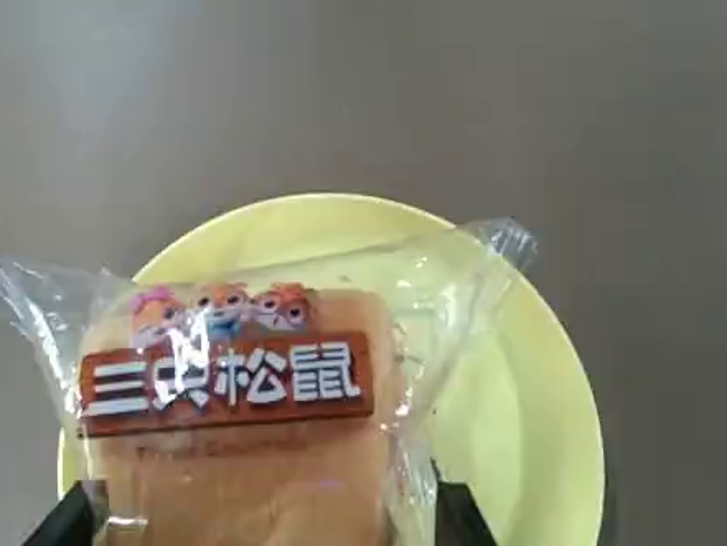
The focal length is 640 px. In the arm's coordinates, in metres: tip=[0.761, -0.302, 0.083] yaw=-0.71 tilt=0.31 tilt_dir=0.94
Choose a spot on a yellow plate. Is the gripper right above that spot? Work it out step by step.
Yellow plate: at (526, 401)
Going straight down, the gripper lands at: (275, 498)
Offset right in the picture ≈ 0.083 m
Offset up in the picture ≈ 0.024 m
Picture right, in the arm's axes = (cos(yaw), sin(yaw)) = (cos(-0.71), sin(-0.71)) = (0.758, -0.652)
Picture up, in the arm's axes = (-sin(yaw), cos(yaw)) = (0.652, 0.758)
Move = offset right × picture right + offset up × picture up = 0.083 × (0.758, -0.652) + 0.024 × (0.652, 0.758) = (0.079, -0.036) m
Goal = tip + move = (0.761, -0.302) + (0.079, -0.036) = (0.840, -0.338) m
Distance to move = √(0.079² + (-0.036)²) = 0.087 m
Lined up (within 0.02 m)? 0.087 ≥ 0.02, so no
